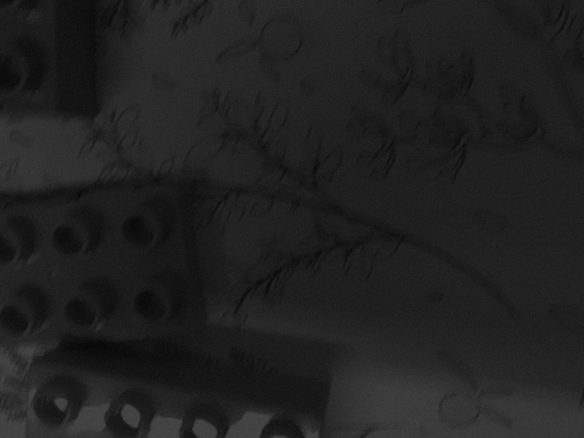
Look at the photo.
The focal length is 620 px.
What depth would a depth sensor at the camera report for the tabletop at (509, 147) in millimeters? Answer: Somewhere near 130 millimeters.
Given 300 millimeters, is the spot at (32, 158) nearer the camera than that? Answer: yep
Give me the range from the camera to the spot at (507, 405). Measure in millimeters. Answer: The depth is 135 millimeters.
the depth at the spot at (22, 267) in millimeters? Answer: Around 134 millimeters.
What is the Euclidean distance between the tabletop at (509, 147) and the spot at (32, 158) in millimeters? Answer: Roughly 107 millimeters in a straight line.
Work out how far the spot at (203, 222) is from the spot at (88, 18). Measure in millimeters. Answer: I get 52 millimeters.
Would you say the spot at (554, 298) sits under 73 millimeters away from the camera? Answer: nope
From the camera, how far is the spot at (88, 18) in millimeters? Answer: 134 millimeters from the camera.
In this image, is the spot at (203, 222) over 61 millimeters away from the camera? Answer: yep
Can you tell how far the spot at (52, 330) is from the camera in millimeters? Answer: The spot at (52, 330) sits about 135 millimeters away.
